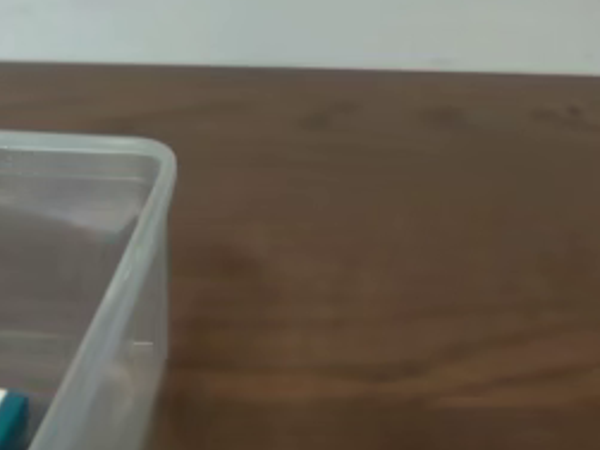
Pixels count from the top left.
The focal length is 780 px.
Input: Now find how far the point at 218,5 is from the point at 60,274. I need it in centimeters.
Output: Close to 31.3 cm.
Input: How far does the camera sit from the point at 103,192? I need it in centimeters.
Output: Maybe 30.8 cm.
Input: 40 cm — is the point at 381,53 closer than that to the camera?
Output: no
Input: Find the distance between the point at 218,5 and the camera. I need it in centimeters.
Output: The depth is 58.6 cm.
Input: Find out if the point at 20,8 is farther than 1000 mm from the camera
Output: no
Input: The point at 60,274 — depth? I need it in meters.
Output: The camera is 0.338 m from the point at 60,274.
